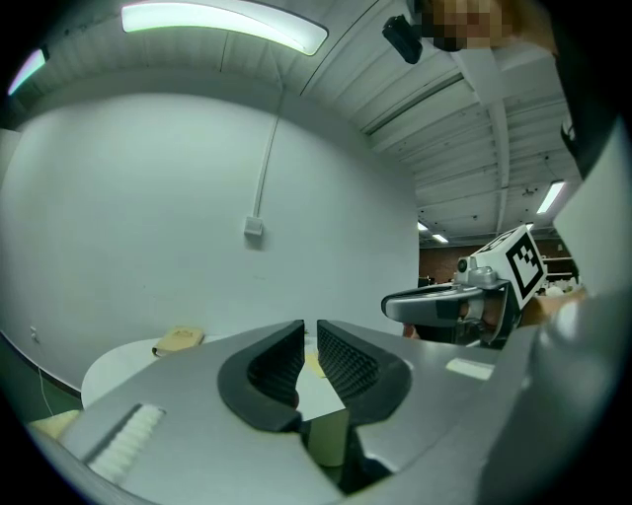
- Can you tell how much farther the camera is from the spot at pixel (390, 291) than from the spot at pixel (280, 255) in cm? Just the number.
= 50.8
- Need depth of the spot at pixel (418, 301) from the camera. In cm, please. Just the number.
= 11.4
- how far away is the spot at pixel (215, 188) from the camera in this shot
In cm, please. Just the number.
= 66.0
- I want to know how far the spot at pixel (413, 211) is from the camera. In cm, please. Just the number.
= 168.4
